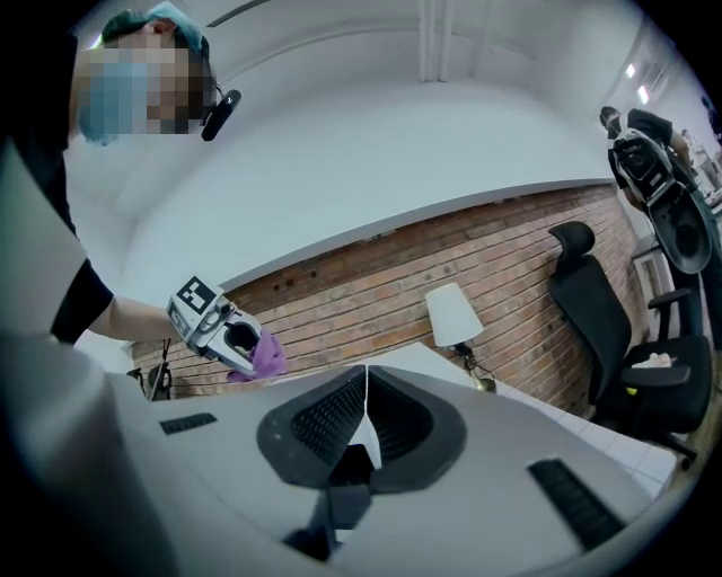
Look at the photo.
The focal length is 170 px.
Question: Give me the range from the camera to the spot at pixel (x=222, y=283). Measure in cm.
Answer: 62.6 centimeters.

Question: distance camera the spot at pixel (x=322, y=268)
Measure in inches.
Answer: 28.6 inches.

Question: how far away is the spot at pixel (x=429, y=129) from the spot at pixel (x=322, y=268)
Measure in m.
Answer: 0.929 meters.

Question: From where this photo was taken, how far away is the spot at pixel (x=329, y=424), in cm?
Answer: 6.6 centimeters.

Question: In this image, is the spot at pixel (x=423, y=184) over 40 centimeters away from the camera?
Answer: Yep.

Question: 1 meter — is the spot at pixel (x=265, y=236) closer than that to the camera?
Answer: Yep.

